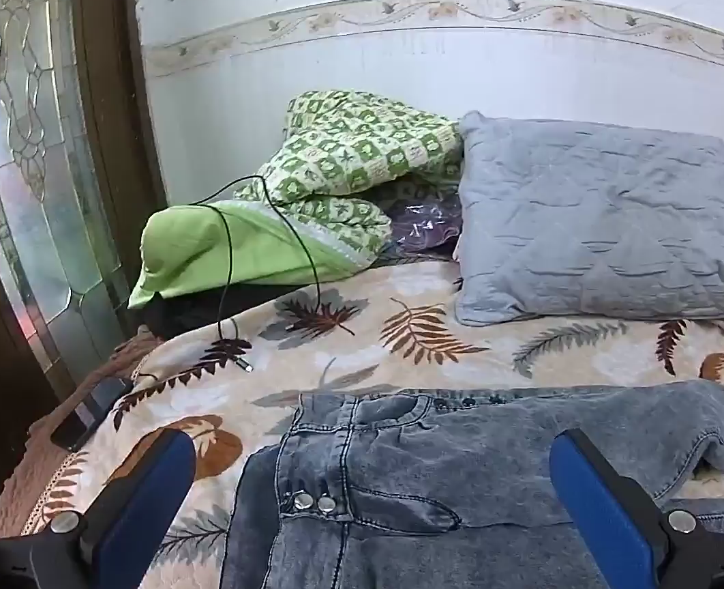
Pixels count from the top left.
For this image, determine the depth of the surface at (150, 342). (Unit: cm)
Roughly 61.6 cm

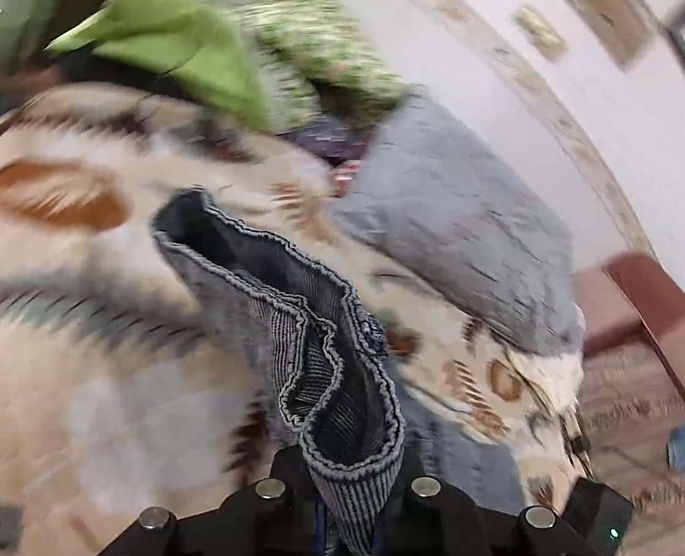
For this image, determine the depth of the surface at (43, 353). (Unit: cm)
Roughly 17.7 cm

